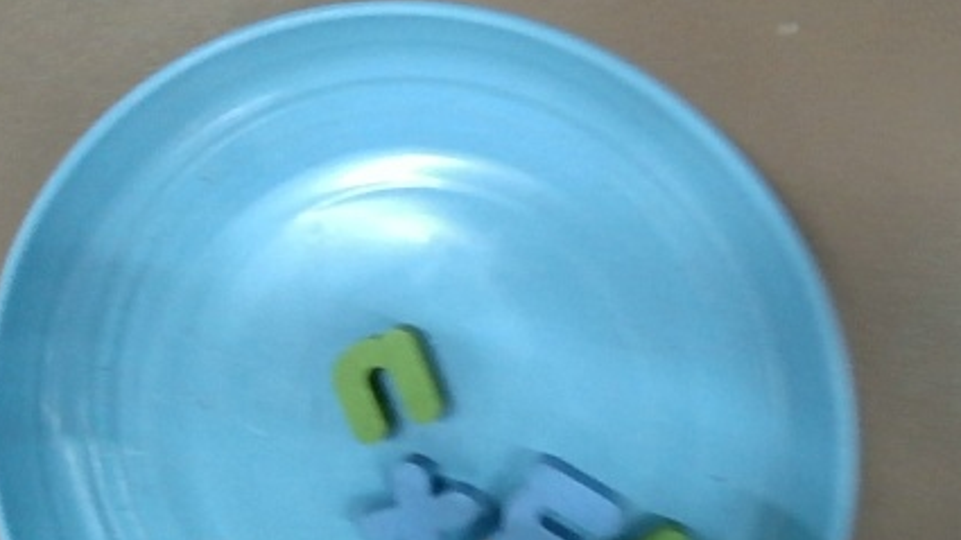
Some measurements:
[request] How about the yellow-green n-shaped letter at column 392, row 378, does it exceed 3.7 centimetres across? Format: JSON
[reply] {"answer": false}
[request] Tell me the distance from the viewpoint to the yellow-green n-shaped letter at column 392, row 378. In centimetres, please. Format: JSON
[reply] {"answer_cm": 21.4}
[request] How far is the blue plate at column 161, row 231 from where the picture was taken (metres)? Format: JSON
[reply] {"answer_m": 0.208}
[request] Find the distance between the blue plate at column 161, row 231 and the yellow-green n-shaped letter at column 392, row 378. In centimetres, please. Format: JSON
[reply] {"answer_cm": 6.5}
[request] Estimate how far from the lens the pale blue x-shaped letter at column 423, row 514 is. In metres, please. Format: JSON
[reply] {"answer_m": 0.213}
